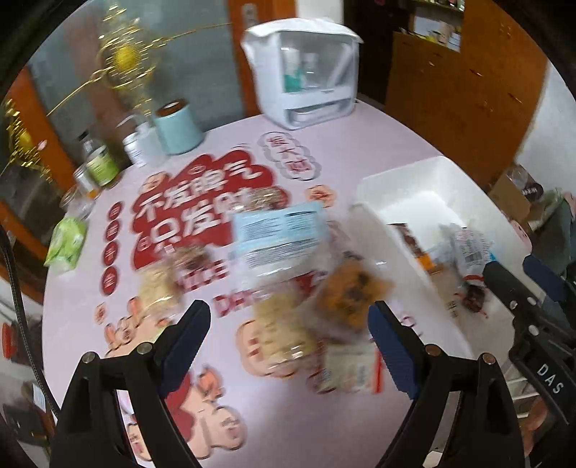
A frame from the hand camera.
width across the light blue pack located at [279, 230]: 14.3 centimeters
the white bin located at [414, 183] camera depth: 35.3 centimeters
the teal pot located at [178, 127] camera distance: 46.1 centimeters
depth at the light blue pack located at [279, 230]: 32.4 centimeters
